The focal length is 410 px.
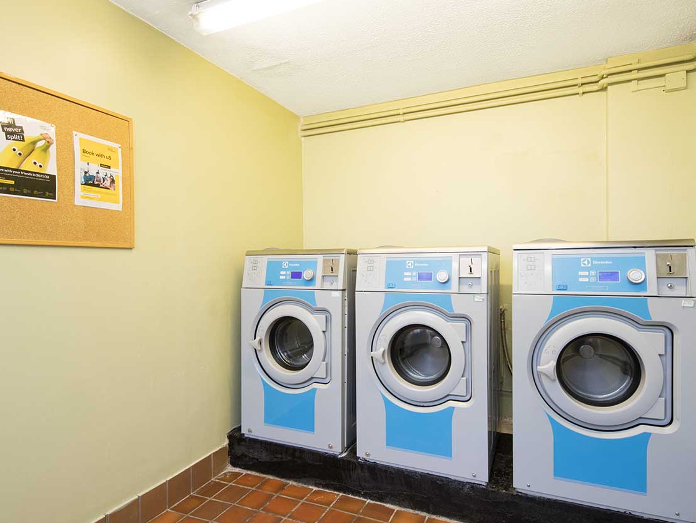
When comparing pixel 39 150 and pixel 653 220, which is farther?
pixel 653 220

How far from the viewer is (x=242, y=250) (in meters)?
2.89

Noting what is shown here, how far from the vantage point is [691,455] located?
168 centimetres

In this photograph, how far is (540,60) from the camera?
2.62 metres

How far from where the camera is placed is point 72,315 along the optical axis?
1.86 metres

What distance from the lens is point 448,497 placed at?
2078 millimetres

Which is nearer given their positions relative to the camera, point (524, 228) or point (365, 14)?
point (365, 14)

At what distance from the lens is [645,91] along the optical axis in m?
2.55

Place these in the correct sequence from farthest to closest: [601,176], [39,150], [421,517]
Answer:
[601,176]
[421,517]
[39,150]

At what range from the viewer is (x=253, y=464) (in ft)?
8.56

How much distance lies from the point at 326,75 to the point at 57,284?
2042 millimetres

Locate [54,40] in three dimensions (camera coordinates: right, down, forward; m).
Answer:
(-1.27, -0.95, 1.84)

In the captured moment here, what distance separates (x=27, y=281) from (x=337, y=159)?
2.37m

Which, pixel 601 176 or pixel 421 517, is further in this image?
pixel 601 176

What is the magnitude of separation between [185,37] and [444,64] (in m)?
1.57

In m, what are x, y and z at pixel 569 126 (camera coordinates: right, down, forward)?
(1.49, -0.90, 2.77)

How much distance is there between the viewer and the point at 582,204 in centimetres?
272

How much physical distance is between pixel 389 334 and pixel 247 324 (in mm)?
939

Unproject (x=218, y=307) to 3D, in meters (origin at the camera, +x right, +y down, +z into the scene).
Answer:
(-0.83, 0.30, 2.66)

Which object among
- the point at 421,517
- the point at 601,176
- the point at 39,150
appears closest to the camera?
the point at 39,150

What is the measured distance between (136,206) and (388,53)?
1702 mm

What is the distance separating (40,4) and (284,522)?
103 inches

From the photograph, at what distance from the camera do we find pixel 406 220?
10.6 feet
